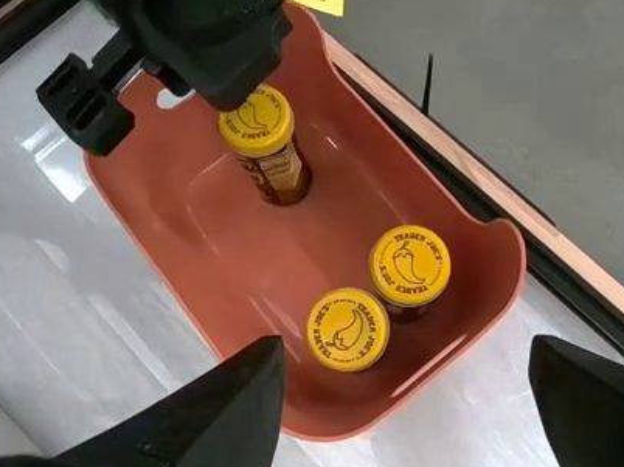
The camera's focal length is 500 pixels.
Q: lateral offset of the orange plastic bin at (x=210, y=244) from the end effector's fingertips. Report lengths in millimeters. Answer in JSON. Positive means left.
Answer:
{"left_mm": 143}
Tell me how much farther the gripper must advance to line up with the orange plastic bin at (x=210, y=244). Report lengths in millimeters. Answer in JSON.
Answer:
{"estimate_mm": 316}
